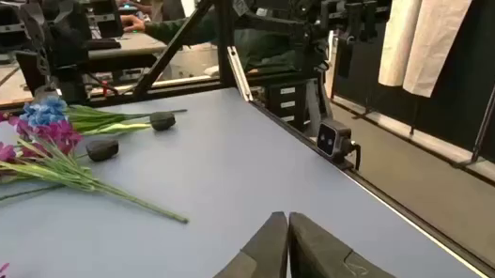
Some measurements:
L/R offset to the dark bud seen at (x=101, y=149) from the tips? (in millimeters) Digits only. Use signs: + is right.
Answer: -251
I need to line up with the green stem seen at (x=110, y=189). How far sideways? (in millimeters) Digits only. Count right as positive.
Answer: -204
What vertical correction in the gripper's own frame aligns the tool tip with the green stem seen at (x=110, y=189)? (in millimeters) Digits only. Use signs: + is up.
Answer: -98
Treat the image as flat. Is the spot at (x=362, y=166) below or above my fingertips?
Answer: above
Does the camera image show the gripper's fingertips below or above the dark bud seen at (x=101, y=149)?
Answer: below
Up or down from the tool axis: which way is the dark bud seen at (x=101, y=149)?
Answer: down
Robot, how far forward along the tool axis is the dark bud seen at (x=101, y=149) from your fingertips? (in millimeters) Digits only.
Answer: 345
